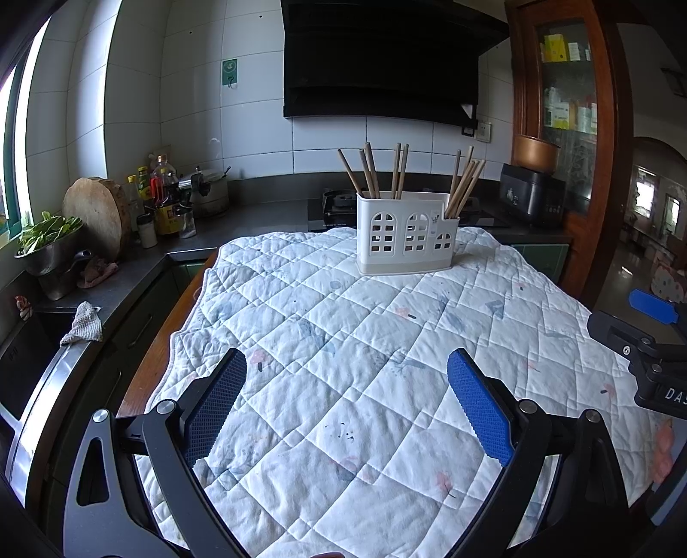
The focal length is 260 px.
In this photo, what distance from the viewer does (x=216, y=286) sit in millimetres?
445

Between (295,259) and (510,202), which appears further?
(510,202)

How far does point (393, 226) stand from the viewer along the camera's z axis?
44.4 cm

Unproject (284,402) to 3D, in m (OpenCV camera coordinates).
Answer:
(-0.064, 0.130, 0.248)

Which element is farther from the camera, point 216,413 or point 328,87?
point 328,87

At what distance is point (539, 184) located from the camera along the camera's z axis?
2.631ft

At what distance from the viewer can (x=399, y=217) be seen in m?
0.436

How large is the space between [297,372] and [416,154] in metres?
1.165

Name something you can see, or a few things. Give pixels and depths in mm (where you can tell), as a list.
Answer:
- wooden cabinet (571,129)
- white utensil holder (406,234): 453 mm
- quilted white cloth (344,344): 328 mm
- sink (26,356)
- round chopping block (97,217)

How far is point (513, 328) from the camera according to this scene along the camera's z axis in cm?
34.1

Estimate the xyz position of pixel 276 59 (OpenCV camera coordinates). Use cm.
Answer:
(-30.5, -95.6, 83.2)

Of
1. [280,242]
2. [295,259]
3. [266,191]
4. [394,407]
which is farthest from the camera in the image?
[266,191]

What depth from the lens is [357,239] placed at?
1.571ft

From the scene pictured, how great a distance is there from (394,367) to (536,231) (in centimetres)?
94.6

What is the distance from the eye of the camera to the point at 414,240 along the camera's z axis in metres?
0.463

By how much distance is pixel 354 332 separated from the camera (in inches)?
13.69

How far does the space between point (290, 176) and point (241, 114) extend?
0.379 metres

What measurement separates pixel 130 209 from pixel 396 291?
92.5 centimetres
